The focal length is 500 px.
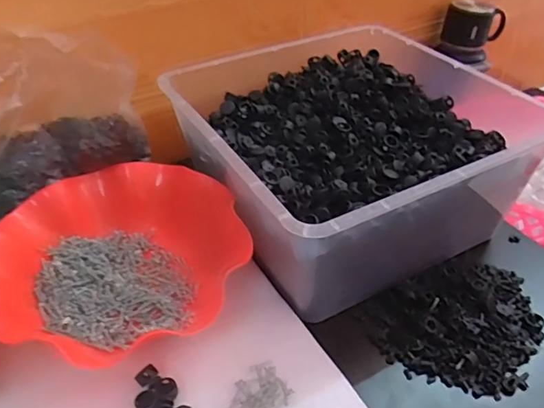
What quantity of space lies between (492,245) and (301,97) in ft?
0.86

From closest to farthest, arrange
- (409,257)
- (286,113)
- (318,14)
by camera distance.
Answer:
1. (409,257)
2. (286,113)
3. (318,14)

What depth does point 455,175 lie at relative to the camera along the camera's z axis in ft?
1.26

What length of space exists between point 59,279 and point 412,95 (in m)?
0.42

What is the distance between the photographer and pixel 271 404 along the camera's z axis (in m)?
0.38

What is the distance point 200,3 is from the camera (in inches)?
22.56

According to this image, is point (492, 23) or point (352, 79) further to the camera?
point (492, 23)

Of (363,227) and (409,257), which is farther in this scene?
(409,257)

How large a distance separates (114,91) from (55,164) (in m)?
0.10

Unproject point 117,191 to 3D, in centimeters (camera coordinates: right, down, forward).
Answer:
(-15.9, -1.3, 51.7)

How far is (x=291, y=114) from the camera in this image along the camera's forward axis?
55.9 centimetres

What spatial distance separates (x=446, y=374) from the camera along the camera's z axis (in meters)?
0.40

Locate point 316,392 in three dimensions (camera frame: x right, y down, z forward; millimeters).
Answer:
(35, 145, 382)

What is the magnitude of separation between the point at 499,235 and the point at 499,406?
0.668 feet

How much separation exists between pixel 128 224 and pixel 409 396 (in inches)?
12.49

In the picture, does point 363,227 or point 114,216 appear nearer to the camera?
point 363,227

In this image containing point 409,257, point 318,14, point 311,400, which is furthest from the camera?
point 318,14

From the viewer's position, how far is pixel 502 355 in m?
0.42

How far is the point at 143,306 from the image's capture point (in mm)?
445

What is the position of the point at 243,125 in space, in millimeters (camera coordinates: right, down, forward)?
(-32, -88, 560)

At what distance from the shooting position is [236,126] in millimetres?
562

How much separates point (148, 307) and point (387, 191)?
0.759 ft

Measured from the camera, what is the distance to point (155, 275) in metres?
0.47
